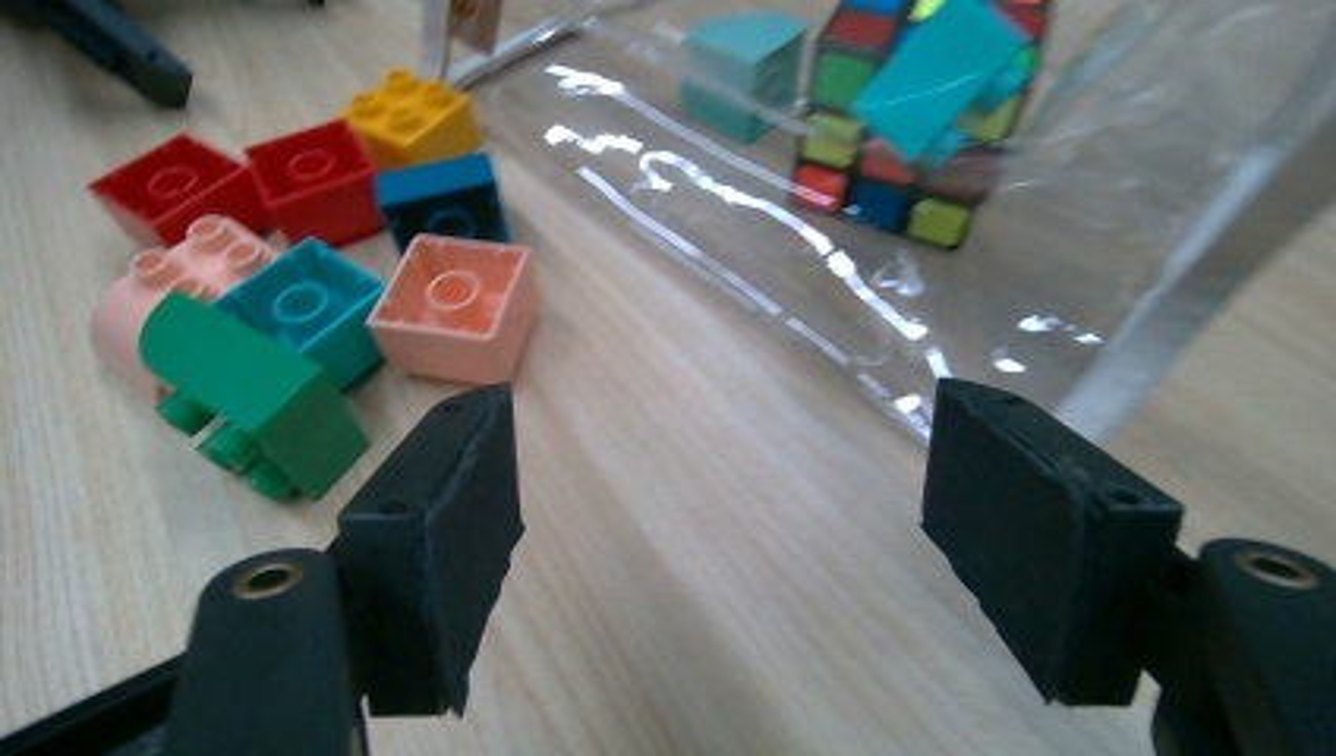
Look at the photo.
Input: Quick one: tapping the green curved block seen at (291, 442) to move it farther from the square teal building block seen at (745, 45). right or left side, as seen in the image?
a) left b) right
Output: b) right
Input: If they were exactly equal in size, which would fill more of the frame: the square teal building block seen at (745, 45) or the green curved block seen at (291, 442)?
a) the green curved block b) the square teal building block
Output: a) the green curved block
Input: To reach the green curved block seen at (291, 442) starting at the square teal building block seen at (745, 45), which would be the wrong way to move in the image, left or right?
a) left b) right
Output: b) right
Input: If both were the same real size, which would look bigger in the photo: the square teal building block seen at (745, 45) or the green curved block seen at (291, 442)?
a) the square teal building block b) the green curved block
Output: b) the green curved block
